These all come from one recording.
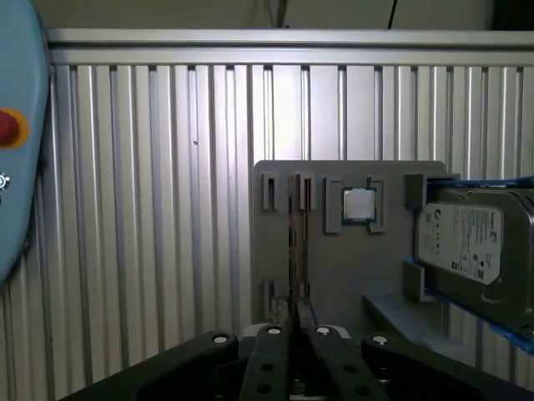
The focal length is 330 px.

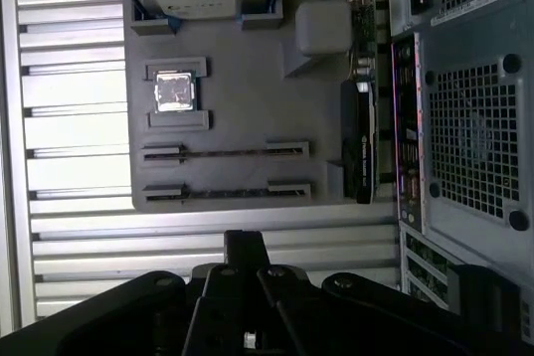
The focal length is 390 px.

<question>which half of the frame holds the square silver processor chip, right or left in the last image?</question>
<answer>left</answer>
